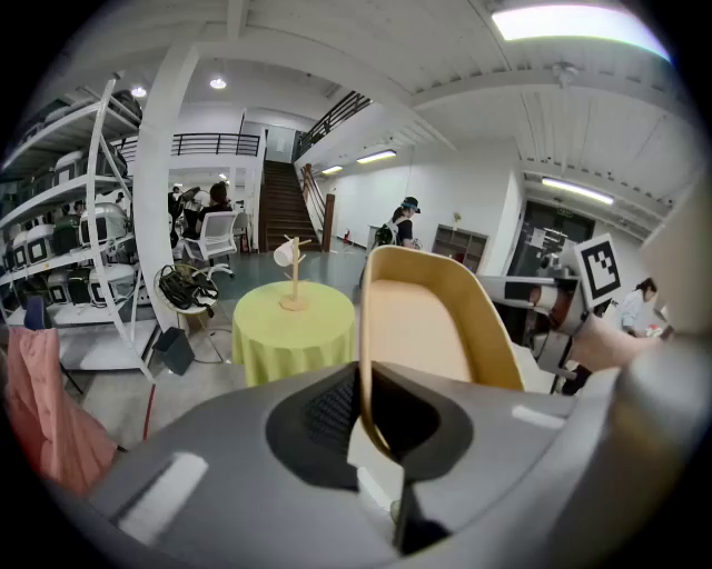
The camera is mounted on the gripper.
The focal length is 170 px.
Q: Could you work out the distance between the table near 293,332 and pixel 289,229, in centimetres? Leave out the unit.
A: 348.8
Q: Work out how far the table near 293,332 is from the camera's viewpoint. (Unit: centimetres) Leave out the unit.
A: 63.5
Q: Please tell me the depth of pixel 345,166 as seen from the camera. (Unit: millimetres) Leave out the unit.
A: 4648
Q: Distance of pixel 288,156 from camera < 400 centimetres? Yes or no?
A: no
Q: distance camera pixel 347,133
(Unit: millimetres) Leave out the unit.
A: 2534
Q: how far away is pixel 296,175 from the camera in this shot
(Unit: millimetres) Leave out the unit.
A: 4989
